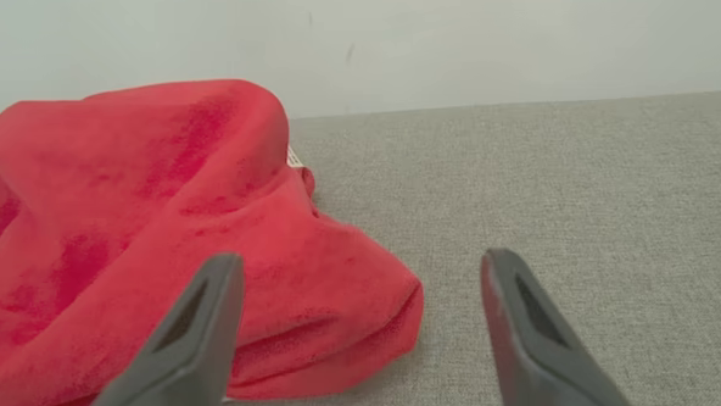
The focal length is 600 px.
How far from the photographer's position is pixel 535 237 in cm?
28.0

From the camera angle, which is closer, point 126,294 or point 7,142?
point 126,294

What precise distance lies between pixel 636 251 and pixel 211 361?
227 millimetres

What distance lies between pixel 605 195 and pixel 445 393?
0.15m

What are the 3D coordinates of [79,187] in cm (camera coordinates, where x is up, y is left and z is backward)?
(0.6, 9.9, -21.3)

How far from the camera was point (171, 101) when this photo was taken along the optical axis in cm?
24.0

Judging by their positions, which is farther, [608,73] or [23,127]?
[608,73]

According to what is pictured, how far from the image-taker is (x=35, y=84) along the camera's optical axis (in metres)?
0.66

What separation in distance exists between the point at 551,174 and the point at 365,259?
0.563ft

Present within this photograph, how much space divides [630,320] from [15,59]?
26.22 inches

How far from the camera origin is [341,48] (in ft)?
1.95

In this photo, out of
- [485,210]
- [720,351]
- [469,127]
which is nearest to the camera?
[720,351]

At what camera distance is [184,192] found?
20.0 cm

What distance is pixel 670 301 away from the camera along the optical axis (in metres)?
0.23

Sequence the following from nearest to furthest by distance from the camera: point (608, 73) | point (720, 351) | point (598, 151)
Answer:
1. point (720, 351)
2. point (598, 151)
3. point (608, 73)

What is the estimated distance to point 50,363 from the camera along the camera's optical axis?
0.577 feet

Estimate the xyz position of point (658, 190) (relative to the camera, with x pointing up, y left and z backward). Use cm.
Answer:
(0.7, -15.3, -30.0)

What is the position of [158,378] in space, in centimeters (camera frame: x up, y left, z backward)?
(-2.4, 2.7, -8.0)

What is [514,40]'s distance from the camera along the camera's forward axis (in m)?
0.57

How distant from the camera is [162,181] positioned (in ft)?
0.73

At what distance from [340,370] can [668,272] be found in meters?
0.15

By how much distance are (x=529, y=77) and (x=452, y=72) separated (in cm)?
7.4

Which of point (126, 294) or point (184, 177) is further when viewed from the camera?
point (184, 177)
